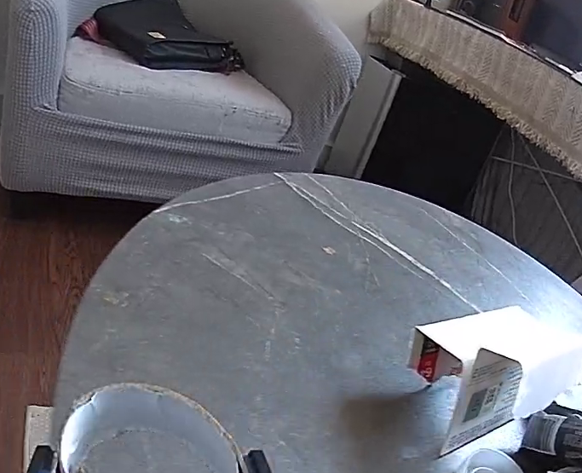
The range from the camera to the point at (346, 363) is 230 mm.
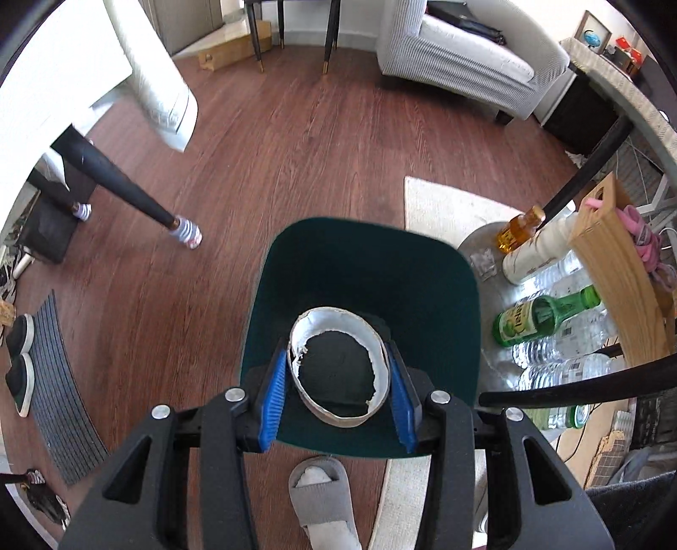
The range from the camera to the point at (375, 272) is 359 mm.
